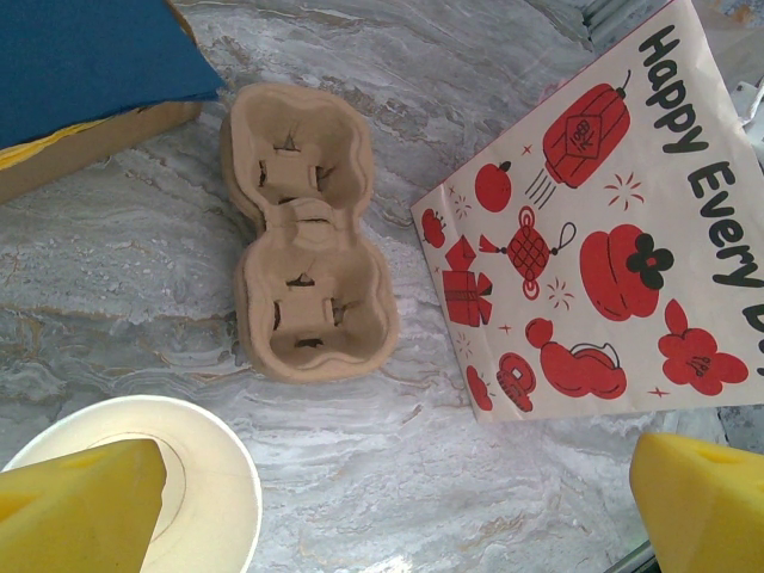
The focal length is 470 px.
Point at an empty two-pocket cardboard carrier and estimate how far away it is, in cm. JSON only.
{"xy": [313, 239], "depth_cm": 32.1}
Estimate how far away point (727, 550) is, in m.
0.068
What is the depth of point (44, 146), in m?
0.247
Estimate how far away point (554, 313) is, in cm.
32.4
